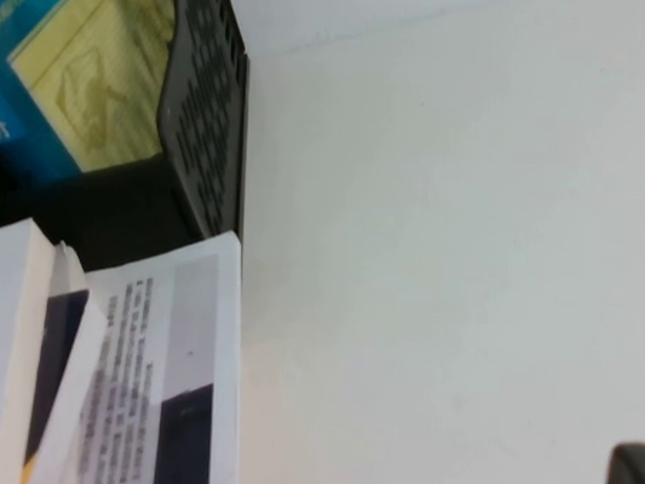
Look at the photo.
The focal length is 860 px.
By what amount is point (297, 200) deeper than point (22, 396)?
Around 17.9 cm deeper.
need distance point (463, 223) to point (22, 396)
21.1 cm or so.
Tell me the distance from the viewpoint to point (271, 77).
54.6 cm.
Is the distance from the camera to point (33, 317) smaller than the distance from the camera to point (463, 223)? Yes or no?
yes
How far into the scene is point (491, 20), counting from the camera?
I'd estimate 53.2 cm.
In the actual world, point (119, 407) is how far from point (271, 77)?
That's roughly 29.9 cm.
